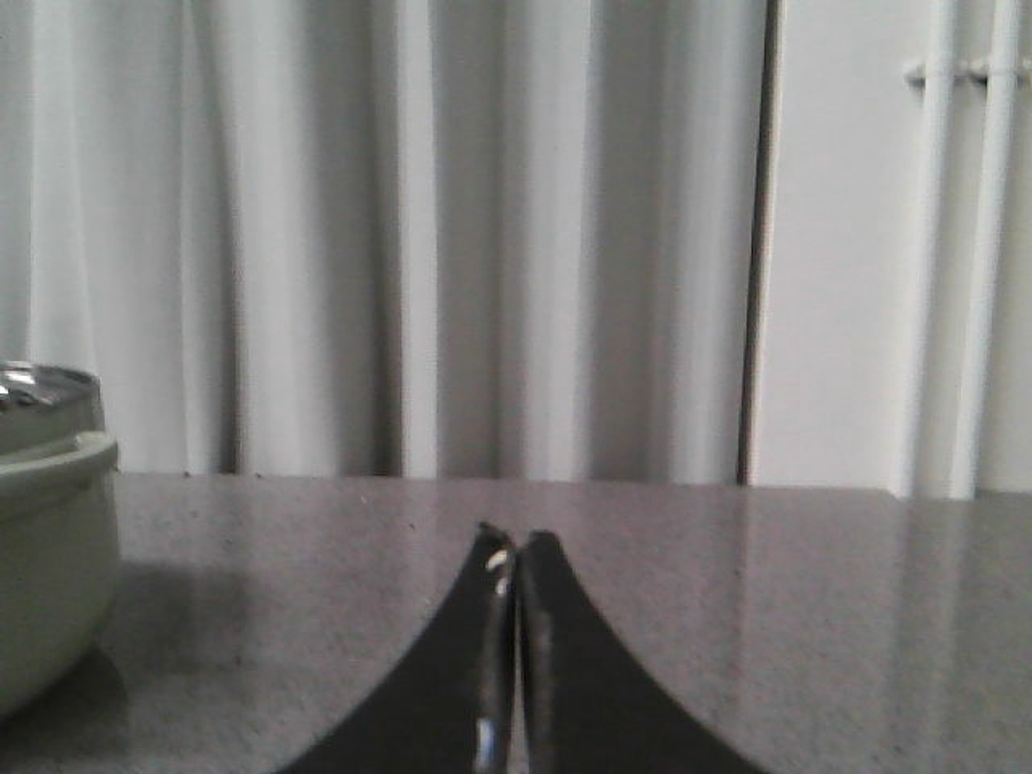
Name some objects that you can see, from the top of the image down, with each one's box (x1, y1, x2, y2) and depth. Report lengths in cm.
white pipe: [948, 0, 1022, 498], 63.1 cm
white pipe: [890, 0, 959, 498], 64.2 cm
gray curtain: [0, 0, 766, 482], 69.0 cm
light green pot: [0, 363, 119, 718], 30.9 cm

